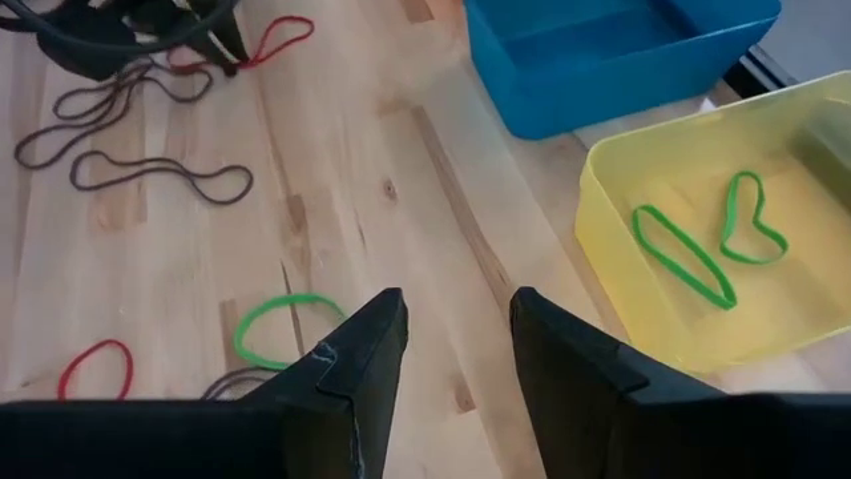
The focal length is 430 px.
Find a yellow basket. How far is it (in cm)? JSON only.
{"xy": [778, 135], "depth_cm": 27.6}
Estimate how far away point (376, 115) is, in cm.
34.0
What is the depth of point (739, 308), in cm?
24.9
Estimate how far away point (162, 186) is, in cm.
32.0
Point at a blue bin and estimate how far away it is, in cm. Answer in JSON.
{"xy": [592, 84], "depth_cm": 27.6}
